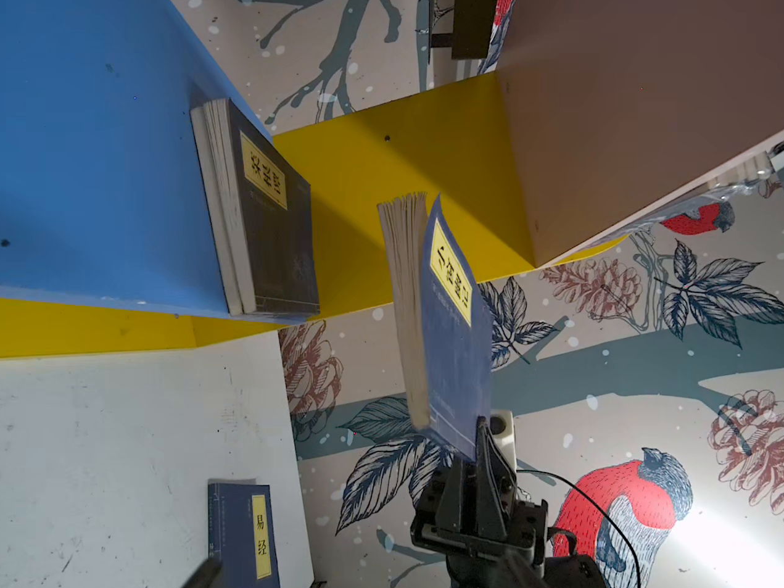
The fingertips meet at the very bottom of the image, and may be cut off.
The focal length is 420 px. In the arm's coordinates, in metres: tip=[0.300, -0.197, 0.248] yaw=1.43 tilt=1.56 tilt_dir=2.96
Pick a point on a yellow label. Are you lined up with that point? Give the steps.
Yellow label: at (260, 170)
Going straight down, the gripper lands: left of the image
Offset right in the image ~ -0.056 m, after correcting for the viewing angle (in raw pixels, the point is right of the landing spot)
Offset up in the image ~ 0.273 m
Image right, in the arm's axes = (cos(yaw), sin(yaw)) = (cos(1.43), sin(1.43)) = (0.140, 0.990)
Image up, in the arm's axes = (-sin(yaw), cos(yaw)) = (-0.990, 0.140)
Move = offset right * image right + offset up * image up = -0.056 * (0.140, 0.990) + 0.273 * (-0.990, 0.140) = (-0.278, -0.017) m
New position = tip + move = (0.300, -0.197) + (-0.278, -0.017) = (0.022, -0.214) m
Distance to move = sqrt((-0.278)**2 + (-0.017)**2) = 0.279 m
Lined up (within 0.02 m)? 0.279 >= 0.02, so no
